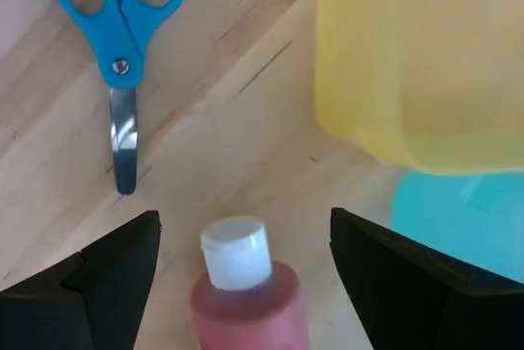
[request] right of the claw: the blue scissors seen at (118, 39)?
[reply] no
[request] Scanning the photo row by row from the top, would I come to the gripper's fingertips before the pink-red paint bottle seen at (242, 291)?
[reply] yes
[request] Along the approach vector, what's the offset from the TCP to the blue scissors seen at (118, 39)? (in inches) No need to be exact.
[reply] roughly 2 inches
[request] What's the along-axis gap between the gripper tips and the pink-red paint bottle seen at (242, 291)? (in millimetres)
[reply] roughly 9 millimetres
